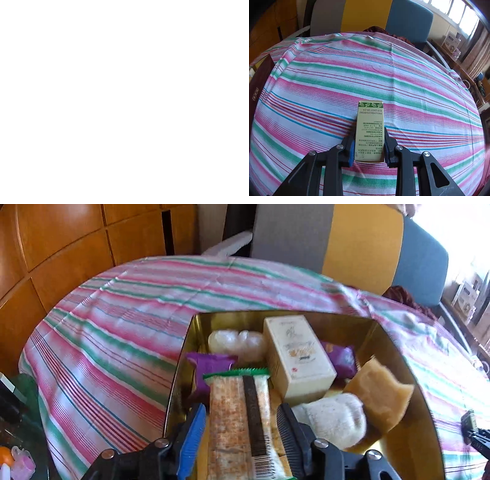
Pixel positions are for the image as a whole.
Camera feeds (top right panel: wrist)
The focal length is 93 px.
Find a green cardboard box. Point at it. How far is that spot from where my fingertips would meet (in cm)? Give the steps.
Where the fingertips would meet: at (369, 131), depth ≈ 12.9 cm
Green cardboard box: at (369, 131), depth ≈ 9.6 cm
Ahead = object depth − fingertip depth = 9.6 − 12.9 = -3.3 cm
Right of the fingertips ≈ 0.0 cm
Down from the fingertips ≈ -0.9 cm
Total distance = √(ahead² + right² + down²) = √((-3.3)² + 0.0² + (-0.9)²) = 3.4 cm
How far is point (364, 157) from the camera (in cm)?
8.1
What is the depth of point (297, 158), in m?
0.083
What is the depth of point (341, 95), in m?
0.145
